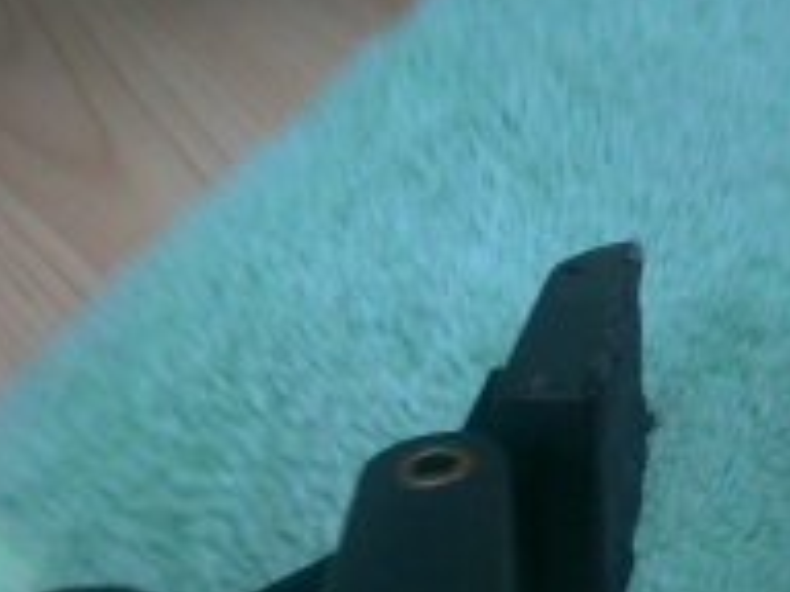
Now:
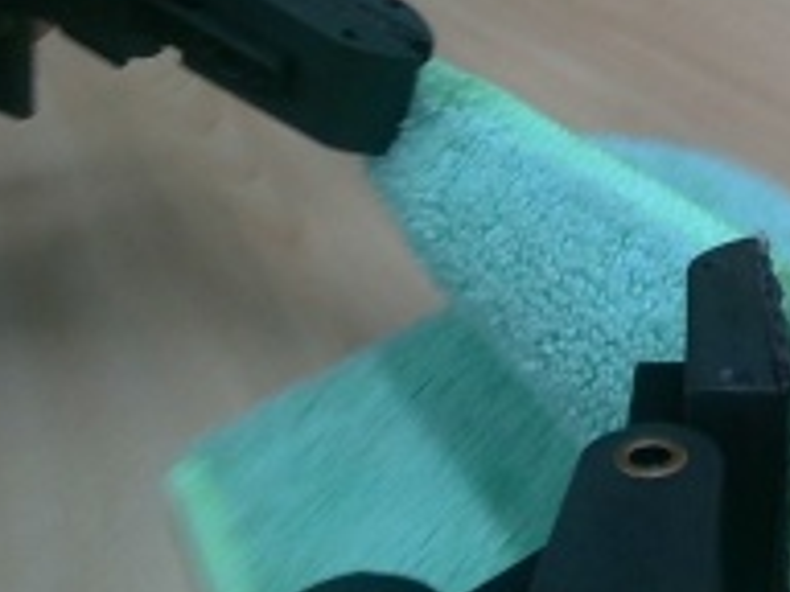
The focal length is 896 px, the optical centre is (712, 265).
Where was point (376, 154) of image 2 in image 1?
moved
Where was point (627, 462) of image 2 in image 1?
on the gripper
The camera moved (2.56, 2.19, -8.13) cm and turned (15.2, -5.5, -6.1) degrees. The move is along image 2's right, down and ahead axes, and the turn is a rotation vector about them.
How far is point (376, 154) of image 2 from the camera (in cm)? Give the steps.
In image 1: it moved, so can't triangulate
Estimated depth ≈ 16.1 cm
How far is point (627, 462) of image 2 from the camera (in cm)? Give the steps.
In image 1: it moves with the camera, so can't triangulate
Estimated depth ≈ 7.2 cm
